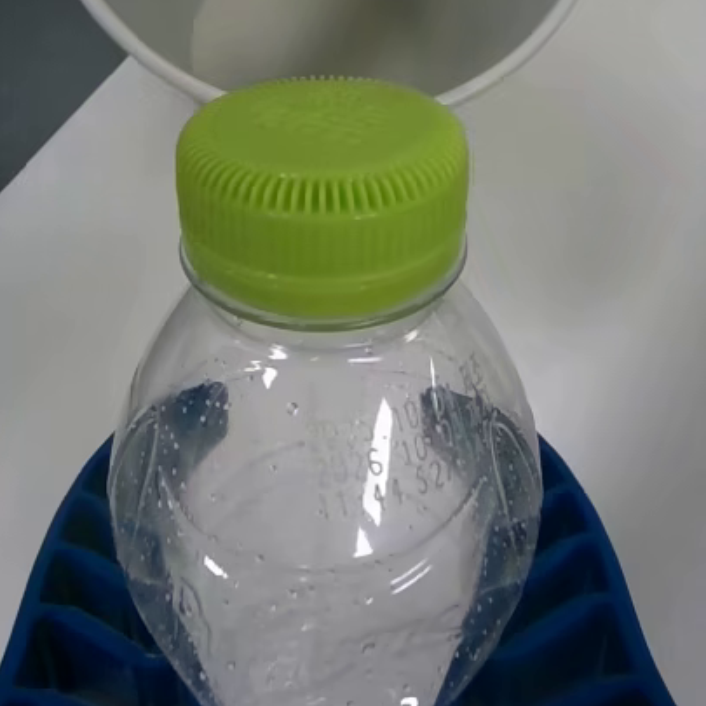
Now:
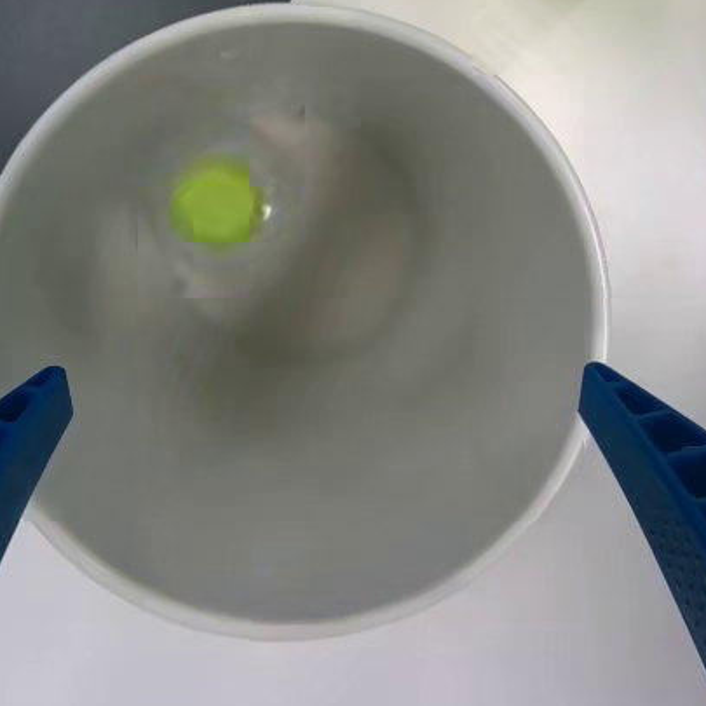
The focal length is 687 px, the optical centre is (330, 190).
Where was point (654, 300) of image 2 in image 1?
[648, 152]
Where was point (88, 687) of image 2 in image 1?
[40, 505]
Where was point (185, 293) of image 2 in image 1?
hidden
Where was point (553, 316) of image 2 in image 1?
out of view
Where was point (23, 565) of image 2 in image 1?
out of view
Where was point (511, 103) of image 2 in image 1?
out of view
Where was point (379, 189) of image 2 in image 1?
[390, 11]
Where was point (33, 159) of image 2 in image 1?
out of view
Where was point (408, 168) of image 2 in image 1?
out of view
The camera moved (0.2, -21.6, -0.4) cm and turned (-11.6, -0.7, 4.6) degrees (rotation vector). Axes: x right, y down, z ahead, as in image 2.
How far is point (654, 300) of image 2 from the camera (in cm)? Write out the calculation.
In image 1: (648, 152)
Lens distortion: small
With the camera's turn undone = (648, 152) rotated by (11.6, 0.7, -4.6) degrees = (660, -19)
Parallax in y = -19 − 300 = -319 px
Pixels from centre = -19 − 190 = -209 px
Depth = (focal length × move down − pixels from centre × move ahead) / parallax = (687 × (-21.6) − (-209) × (-0.4)) / (-319) = (-14839.2 − 83.6) / (-319) = -14922.8 / (-319) = 46.8 cm
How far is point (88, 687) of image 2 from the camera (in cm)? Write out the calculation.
In image 1: (40, 505)
Lens distortion: small
With the camera's turn undone = (40, 505) rotated by (11.6, 0.7, -4.6) degrees = (88, 368)
Parallax in y = 368 − 687 = -319 px
Pixels from centre = 368 − 190 = 178 px
Depth = (focal length × move down − pixels from centre × move ahead) / parallax = (687 × (-21.6) − 178 × (-0.4)) / (-319) = (-14839.2 − (-71.2)) / (-319) = -14768 / (-319) = 46.3 cm
